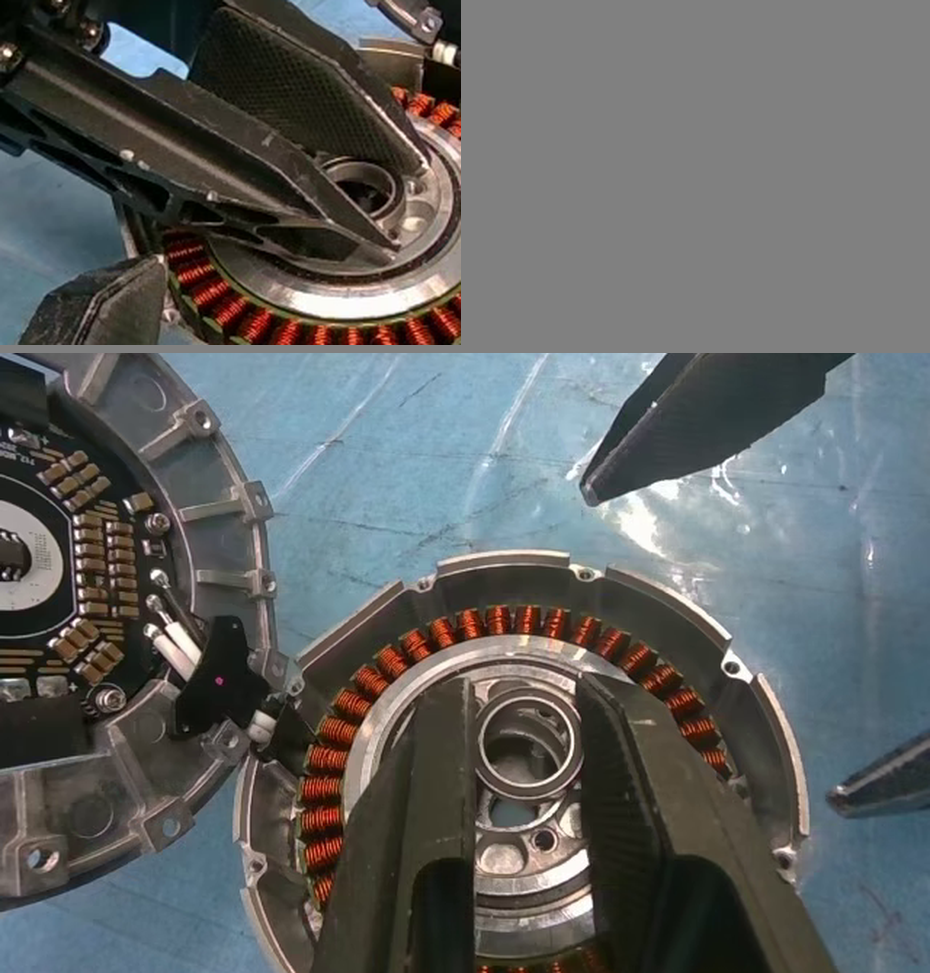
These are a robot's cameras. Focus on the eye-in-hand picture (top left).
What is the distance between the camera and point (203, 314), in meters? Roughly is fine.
0.13 m
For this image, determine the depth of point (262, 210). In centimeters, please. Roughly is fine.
12 cm
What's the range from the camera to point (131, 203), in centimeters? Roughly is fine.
13 cm
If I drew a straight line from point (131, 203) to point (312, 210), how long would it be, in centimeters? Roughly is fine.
3 cm
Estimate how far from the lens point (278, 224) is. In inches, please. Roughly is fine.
5 in
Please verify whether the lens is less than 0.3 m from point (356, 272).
yes
